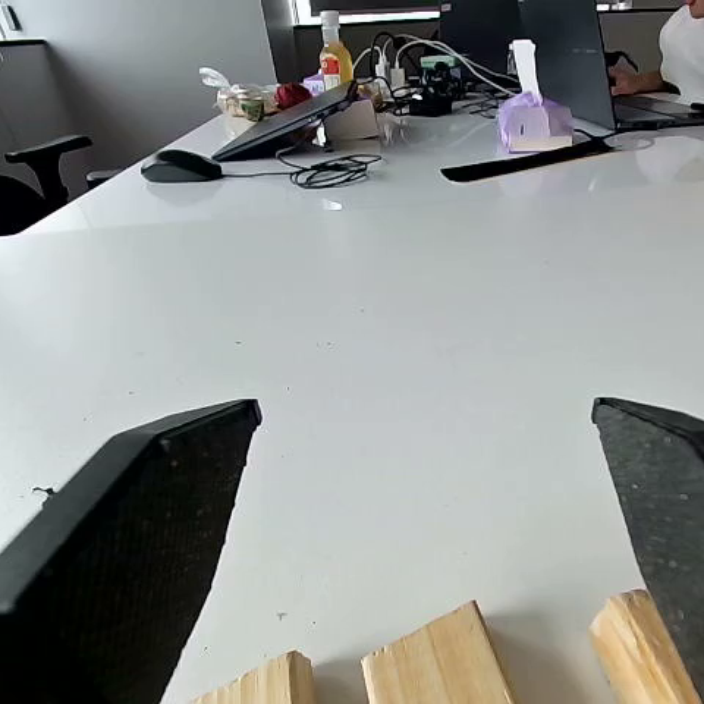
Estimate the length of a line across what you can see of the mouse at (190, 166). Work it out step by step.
True size ≈ 10.4 cm
Edges: (141, 166), (220, 166)
Apparent size = 220 - 141 = 79 px
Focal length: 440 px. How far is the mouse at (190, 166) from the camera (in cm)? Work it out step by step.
Distance = focal length × true size / apparent size = 440 × 10.4 / 79 = 57.9 cm
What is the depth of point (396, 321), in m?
0.29
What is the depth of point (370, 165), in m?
0.63
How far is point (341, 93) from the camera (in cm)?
74.3
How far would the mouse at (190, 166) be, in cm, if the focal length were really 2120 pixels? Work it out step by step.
Distance = focal length × true size / apparent size = 2120 × 10.4 / 79 = 279.1 cm
